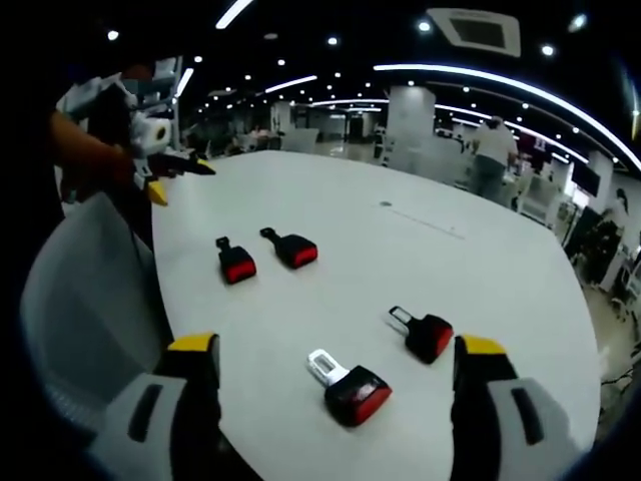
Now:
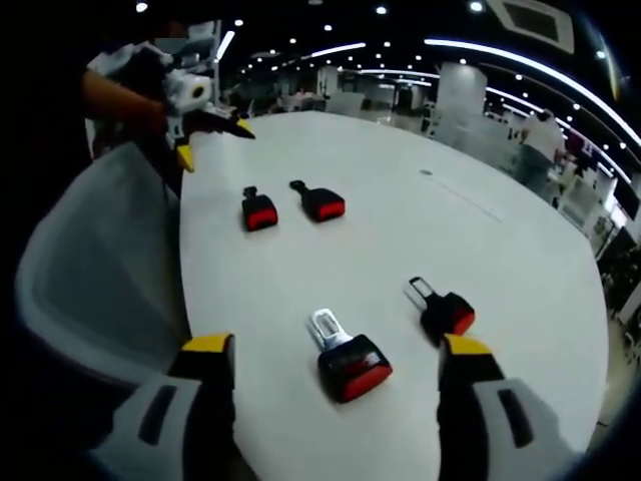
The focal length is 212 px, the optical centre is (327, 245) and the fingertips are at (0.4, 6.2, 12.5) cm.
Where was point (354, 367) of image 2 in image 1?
[358, 394]
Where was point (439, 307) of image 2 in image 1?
[419, 329]
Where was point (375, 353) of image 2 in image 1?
[374, 378]
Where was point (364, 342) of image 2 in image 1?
[361, 371]
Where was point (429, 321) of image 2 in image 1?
[413, 343]
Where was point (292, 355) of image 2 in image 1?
[299, 394]
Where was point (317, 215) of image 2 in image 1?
[293, 262]
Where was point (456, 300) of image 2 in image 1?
[433, 320]
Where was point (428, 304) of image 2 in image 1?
[409, 328]
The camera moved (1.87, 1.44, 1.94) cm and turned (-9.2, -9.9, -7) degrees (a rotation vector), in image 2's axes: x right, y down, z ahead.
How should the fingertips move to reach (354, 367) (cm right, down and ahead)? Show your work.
Same point in image 1: (358, 394)
Lens distortion: large, but it has little effect on this depth
Without the rotation = (358, 394) rotated by (9.2, 9.9, 7) degrees = (376, 356)
Shift in x = 376 - 354 = 22 px
Pixels from centre = 376 - 327 = 49 px
Depth = (focal length × move right - pixels from centre × move ahead) / shift = (212 × 1.87 - 49 × 1.94) / 22 = (396.44 - 95.06) / 22 = 301.38 / 22 = 13.7 cm
Right of the camera ≈ 2.0 cm
Down from the camera ≈ 9.0 cm
From the fingertips = (right, down, depth) - fingertips = (2.0, 9.0, 13.7) - (0.4, 6.2, 12.5) = (1.6, 2.8, 1.2) cm
Between the fingers? no
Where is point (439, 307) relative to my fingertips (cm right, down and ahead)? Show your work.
Same point in image 1: (419, 329)
Lens distortion: too large to triangulate
Depth by eye ≈ 18.2 cm
Right of the camera ≈ 11.0 cm
Down from the camera ≈ 6.1 cm
From the fingertips = (right, down, depth) - fingertips = (11.0, 6.1, 18.2) - (0.4, 6.2, 12.5) = (10.6, -0.1, 5.7) cm
Between the fingers? no
